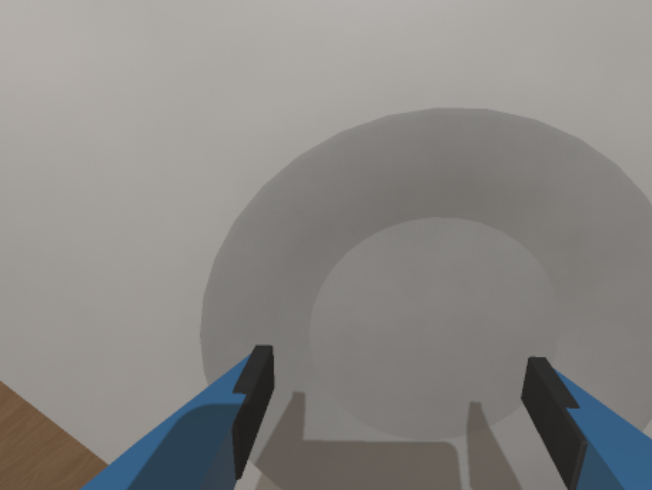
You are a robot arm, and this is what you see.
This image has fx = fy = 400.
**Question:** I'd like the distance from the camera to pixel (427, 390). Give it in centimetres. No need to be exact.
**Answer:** 20

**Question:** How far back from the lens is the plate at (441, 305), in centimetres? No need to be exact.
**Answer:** 18

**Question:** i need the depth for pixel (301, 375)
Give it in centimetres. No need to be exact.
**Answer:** 20

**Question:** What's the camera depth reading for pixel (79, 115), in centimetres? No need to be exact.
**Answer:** 18

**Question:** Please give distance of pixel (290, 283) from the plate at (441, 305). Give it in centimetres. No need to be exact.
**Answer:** 7

